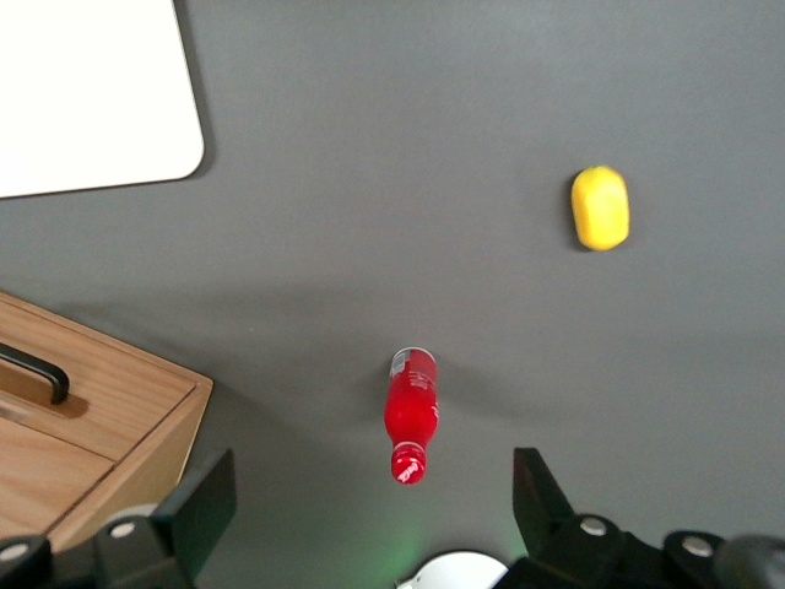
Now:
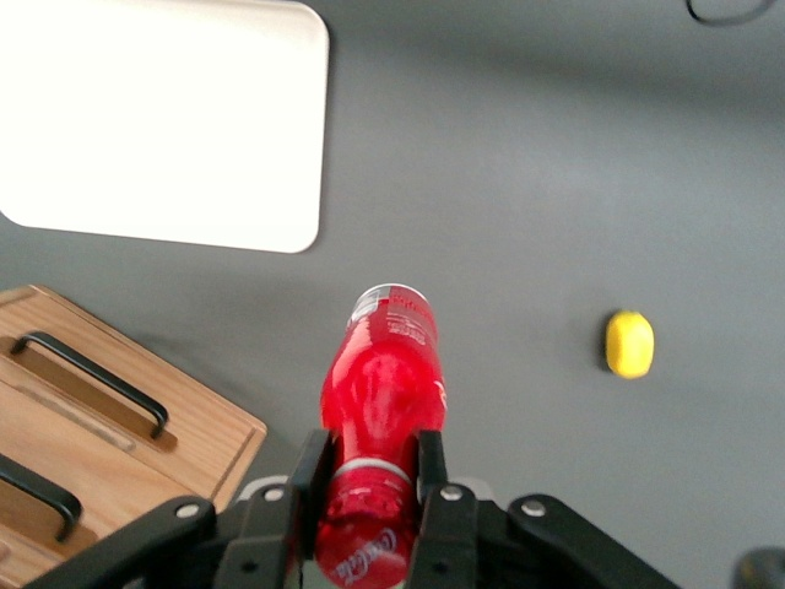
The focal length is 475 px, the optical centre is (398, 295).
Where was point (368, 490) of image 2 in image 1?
moved
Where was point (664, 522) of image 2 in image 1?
[694, 420]
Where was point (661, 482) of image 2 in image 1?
[682, 374]
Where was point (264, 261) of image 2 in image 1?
[161, 197]
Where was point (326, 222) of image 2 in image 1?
[212, 132]
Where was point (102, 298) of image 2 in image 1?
[10, 273]
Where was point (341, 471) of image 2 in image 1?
moved
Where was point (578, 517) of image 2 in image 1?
on the gripper
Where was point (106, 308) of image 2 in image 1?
[17, 283]
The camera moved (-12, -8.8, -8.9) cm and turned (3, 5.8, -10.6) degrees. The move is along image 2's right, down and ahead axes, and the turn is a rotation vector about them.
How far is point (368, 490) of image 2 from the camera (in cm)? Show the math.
Same point in image 1: it moved, so can't triangulate
Estimated depth: about 12.3 cm
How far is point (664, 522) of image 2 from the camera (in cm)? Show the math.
Same point in image 1: (694, 420)
Lens distortion: small
Without the rotation = (694, 420) rotated by (-3, -5.8, 10.6) degrees = (607, 486)
Disparity in x = 607 - 664 = -57 px
Pixels from centre = 607 - 398 = 209 px
Depth = (focal length * move right - pixels from centre * move ahead) / disparity = (475 * (-12) - 209 * (-8.9)) / (-57) = (-5700 - (-1860.1)) / (-57) = -3839.9 / (-57) = 67.4 cm
